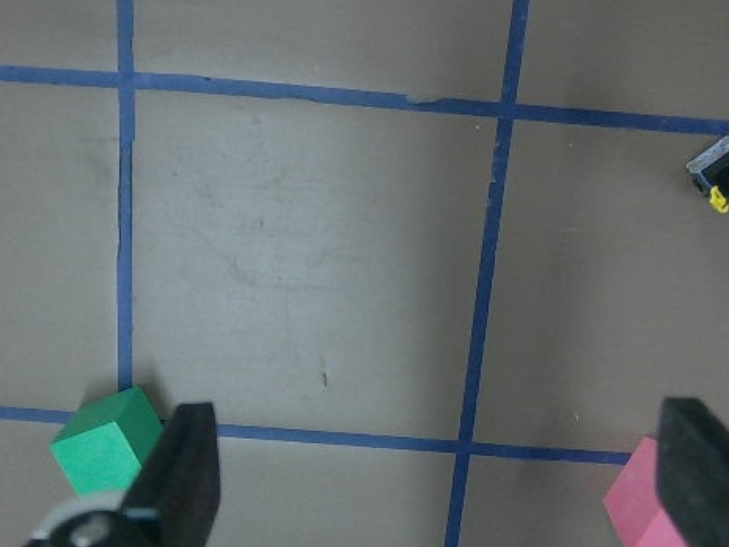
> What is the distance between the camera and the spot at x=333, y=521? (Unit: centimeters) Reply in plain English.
Estimated at 53.9 centimeters.
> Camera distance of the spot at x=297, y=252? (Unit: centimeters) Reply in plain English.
Approximately 48.2 centimeters.
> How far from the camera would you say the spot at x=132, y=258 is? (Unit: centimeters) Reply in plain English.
Maybe 48.4 centimeters.
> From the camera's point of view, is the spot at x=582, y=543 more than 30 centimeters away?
yep
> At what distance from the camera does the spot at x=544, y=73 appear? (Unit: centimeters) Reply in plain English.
Estimated at 44.7 centimeters.
